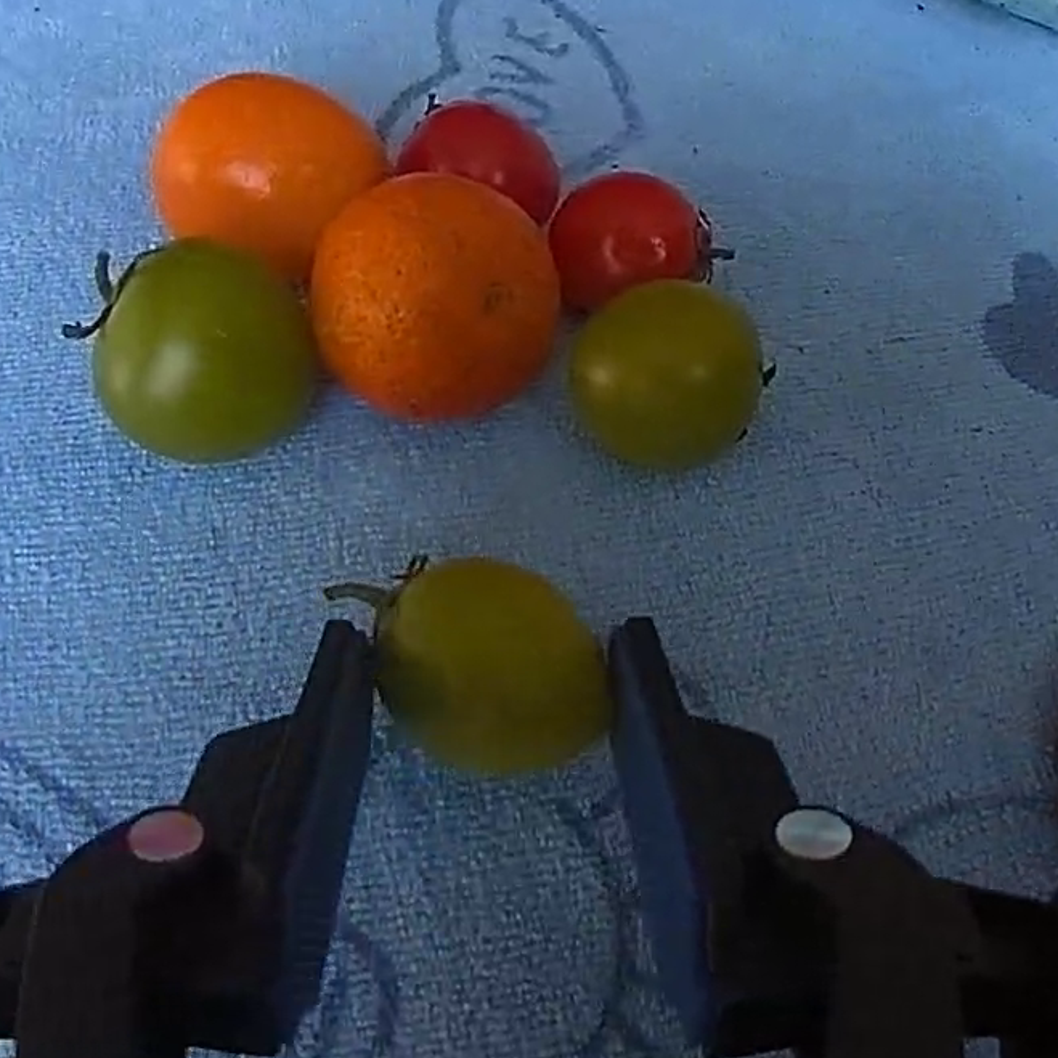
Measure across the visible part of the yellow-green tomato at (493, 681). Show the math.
Physical size ≈ 2.9 cm
Opposite edges: (470, 558), (511, 778)
Size in the image = √((511 − 470)² + (778 − 558)²) = 224 px
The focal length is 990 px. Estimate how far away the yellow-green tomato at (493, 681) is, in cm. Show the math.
Distance from the camera = focal length × physical size / size in the image = 990 × 2.9 / 224 = 12.8 cm
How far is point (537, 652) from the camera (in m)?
0.120
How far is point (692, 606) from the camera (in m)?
0.147
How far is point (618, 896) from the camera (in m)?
0.122
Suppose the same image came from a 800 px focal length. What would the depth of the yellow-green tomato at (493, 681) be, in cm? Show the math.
Distance from the camera = focal length × physical size / size in the image = 800 × 2.9 / 224 = 10.4 cm
